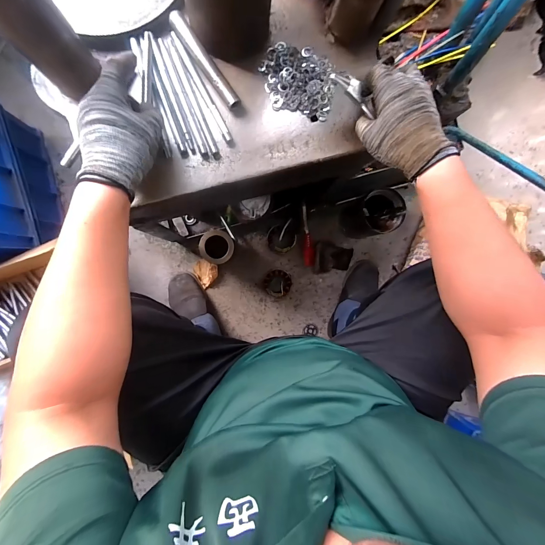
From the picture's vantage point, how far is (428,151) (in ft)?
1.074

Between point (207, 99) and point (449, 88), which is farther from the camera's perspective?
point (449, 88)

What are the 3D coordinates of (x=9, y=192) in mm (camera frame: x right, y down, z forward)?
(-583, -176, 601)

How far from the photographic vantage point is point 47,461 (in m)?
0.231

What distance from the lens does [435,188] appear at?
13.38 inches

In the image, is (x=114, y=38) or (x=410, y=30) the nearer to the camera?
(x=114, y=38)

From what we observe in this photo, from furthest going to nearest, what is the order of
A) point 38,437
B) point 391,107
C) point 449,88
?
point 449,88 → point 391,107 → point 38,437

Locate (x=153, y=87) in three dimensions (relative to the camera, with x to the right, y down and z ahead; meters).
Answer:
(-0.163, -0.253, 0.371)

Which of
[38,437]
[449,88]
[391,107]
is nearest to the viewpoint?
[38,437]

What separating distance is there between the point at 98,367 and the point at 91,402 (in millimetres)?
35

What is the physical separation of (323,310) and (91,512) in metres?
0.732

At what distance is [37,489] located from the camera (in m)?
0.218

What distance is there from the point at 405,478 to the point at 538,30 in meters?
1.439

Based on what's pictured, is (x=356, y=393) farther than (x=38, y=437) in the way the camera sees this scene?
Yes

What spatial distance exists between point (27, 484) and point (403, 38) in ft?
2.691

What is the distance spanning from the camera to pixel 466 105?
53.0 cm

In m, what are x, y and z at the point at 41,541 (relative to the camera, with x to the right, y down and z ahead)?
(-0.163, 0.190, 0.192)

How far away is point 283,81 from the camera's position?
1.277 feet

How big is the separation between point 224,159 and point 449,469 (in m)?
0.433

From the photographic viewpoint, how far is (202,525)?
218 millimetres

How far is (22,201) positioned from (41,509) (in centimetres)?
68.1

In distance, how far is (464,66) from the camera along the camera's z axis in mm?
431

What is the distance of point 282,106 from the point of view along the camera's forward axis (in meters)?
0.401
